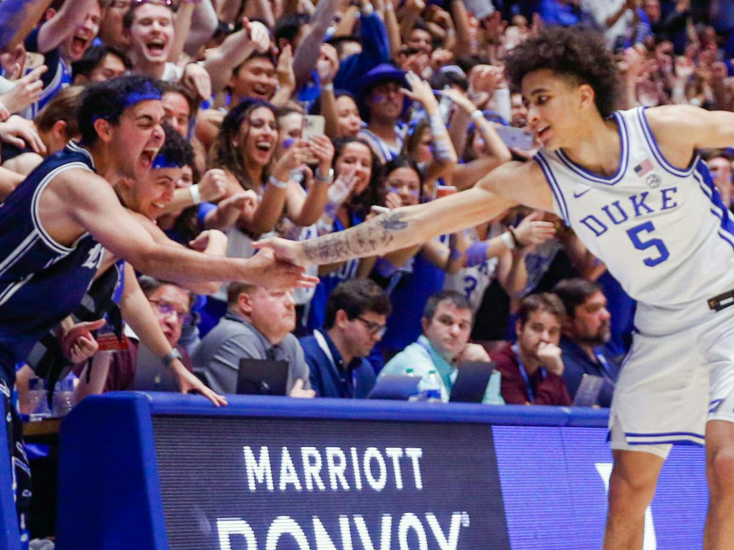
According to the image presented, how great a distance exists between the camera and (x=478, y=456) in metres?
6.51

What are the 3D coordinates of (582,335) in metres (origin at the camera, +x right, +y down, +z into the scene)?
(1.19, 0.34, 8.92)

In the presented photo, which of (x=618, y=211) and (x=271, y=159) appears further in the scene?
(x=271, y=159)

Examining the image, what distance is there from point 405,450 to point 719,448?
56.7 inches

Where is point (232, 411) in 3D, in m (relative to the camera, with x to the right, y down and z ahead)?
(-0.47, 0.47, 5.66)

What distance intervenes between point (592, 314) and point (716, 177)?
240 cm

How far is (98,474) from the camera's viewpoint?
17.8ft

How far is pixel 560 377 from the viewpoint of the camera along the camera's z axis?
8441 millimetres

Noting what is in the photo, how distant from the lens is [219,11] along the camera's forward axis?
34.2ft

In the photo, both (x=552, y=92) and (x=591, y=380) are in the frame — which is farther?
(x=591, y=380)

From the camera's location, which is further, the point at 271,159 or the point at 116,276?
the point at 271,159

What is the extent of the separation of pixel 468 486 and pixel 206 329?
224 cm

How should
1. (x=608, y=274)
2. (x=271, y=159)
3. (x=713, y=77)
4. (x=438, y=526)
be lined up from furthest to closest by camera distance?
1. (x=713, y=77)
2. (x=608, y=274)
3. (x=271, y=159)
4. (x=438, y=526)

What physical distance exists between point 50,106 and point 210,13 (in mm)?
2941

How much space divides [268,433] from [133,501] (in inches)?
25.3

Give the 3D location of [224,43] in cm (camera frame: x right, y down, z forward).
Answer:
(-80, -130, 913)

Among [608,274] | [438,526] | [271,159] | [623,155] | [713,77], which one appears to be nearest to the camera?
[623,155]

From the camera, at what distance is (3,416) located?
5114 millimetres

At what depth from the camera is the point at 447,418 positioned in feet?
21.1

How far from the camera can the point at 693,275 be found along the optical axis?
5.35 m

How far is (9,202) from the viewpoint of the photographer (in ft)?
17.2

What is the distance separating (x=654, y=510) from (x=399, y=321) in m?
2.39

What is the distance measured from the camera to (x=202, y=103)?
887 cm
